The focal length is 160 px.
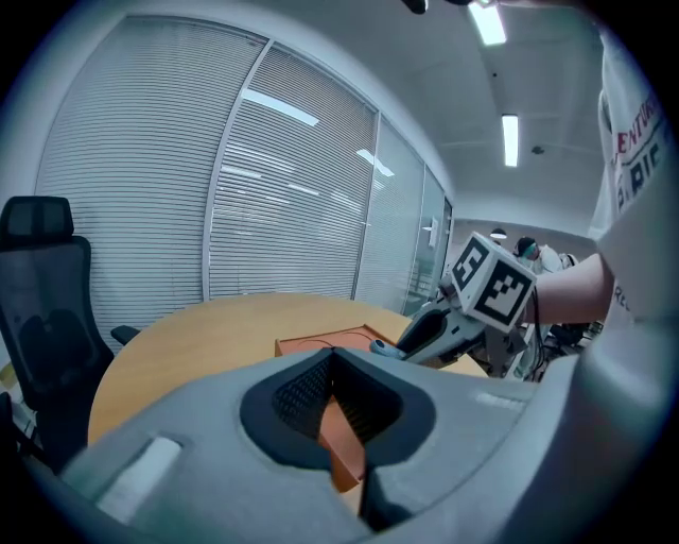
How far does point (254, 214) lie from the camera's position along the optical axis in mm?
763

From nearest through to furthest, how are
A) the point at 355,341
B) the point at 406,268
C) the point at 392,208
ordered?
the point at 355,341
the point at 392,208
the point at 406,268

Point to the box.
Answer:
(317, 345)

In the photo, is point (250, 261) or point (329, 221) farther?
point (329, 221)

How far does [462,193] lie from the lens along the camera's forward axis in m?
3.147

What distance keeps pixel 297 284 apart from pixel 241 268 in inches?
14.42

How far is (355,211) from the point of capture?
1.229 meters

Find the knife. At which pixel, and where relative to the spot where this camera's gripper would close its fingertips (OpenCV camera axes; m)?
[385,347], offset (0.060, 0.060, 0.104)

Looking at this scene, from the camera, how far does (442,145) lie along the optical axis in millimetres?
2244

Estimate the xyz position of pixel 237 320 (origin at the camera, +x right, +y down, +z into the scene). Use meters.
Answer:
(-0.346, 0.173, 0.481)

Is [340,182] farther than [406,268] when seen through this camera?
No

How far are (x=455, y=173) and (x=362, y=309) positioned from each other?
4344mm

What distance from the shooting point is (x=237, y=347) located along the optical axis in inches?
13.71

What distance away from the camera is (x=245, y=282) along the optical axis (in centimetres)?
80.5

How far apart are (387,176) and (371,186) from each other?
0.296m

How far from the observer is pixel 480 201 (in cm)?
288.3

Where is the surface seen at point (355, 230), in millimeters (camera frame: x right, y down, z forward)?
(143, -324, 1272)

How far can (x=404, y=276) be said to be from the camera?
6.582 feet

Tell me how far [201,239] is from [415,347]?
2.997 feet
